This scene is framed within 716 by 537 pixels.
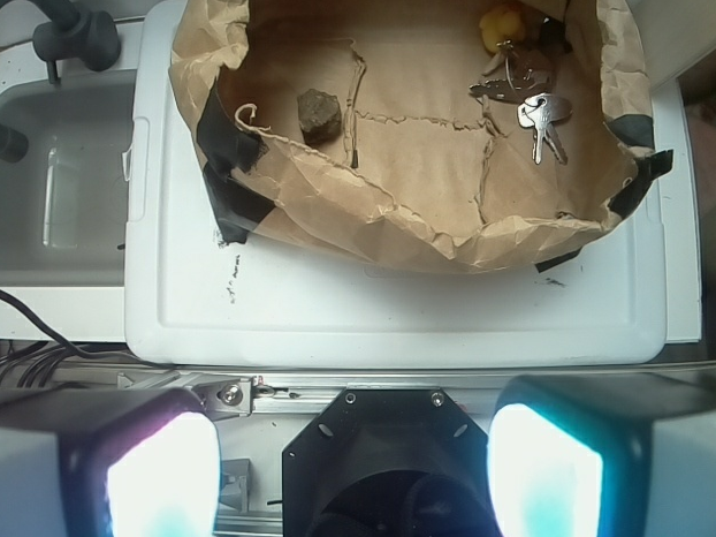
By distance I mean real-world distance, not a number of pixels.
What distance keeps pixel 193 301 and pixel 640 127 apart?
0.297m

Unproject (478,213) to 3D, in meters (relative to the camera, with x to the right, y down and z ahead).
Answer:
(0.090, -0.041, 0.288)

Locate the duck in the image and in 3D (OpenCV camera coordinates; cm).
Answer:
[503,23], at (10.7, -17.8, 27.2)

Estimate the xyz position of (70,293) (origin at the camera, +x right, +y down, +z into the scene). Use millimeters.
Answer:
(-232, 20, 285)

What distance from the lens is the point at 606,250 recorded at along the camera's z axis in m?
0.289

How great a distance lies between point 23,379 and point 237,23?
0.317 meters

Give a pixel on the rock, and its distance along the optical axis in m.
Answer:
(320,116), 0.263 m

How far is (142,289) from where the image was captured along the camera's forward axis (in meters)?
0.278

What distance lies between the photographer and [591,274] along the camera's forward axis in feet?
0.941

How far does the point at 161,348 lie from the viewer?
0.275 m

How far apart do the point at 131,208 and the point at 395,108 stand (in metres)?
0.220

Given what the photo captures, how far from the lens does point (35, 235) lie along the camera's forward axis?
0.295 metres

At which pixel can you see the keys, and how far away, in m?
(539, 115), 0.289 m

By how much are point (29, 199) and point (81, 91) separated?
10.5 cm

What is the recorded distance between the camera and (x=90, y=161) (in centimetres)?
30.4

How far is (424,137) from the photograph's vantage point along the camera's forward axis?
293 mm

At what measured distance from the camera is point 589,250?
28.8 centimetres
